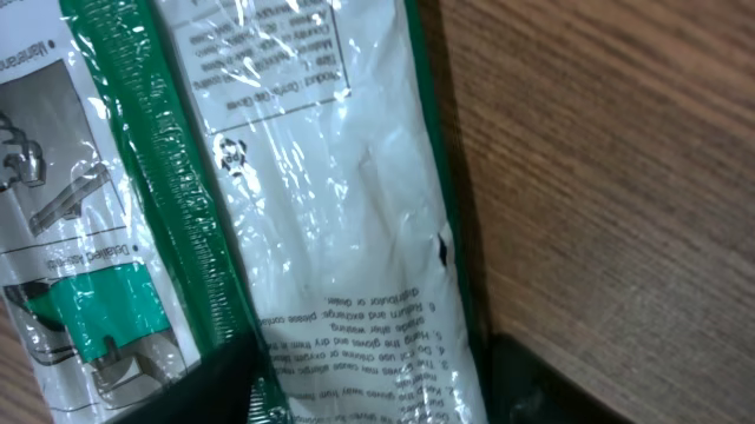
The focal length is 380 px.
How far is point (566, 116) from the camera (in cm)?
8.3
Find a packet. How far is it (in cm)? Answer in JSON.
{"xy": [295, 66], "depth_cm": 7.4}
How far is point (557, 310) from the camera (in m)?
0.092
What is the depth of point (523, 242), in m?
0.090
